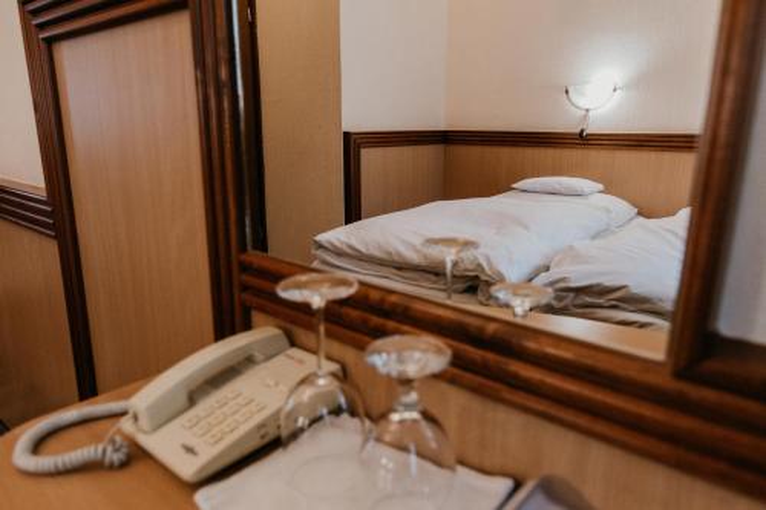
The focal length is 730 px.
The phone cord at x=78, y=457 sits 62.3 centimeters from the camera.
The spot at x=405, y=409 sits 51.6 centimeters from the camera.
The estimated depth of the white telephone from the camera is 63.9 centimeters.
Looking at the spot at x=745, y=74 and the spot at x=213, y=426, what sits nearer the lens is the spot at x=745, y=74.
